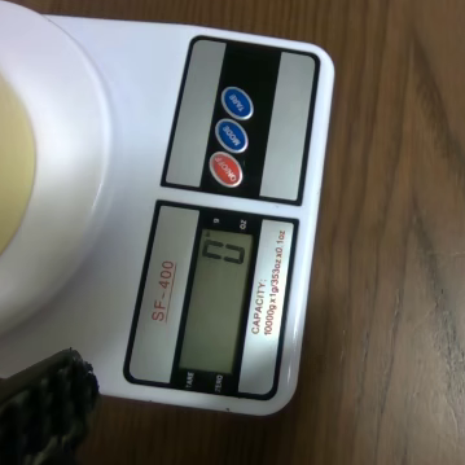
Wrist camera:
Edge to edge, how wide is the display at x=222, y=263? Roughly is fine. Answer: 2 cm
